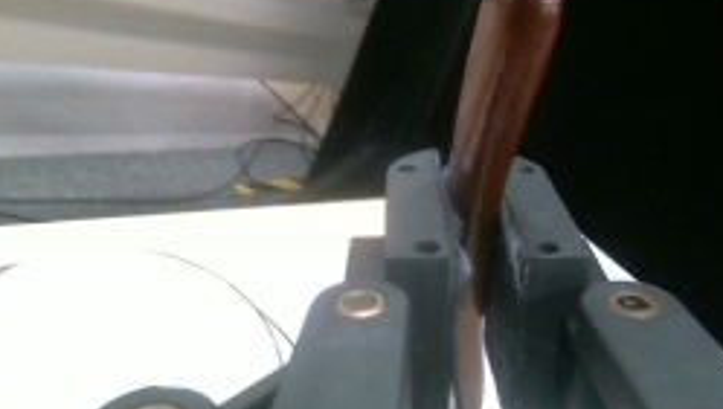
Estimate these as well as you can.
> Where in the image can you see a handle?
<503, 91>
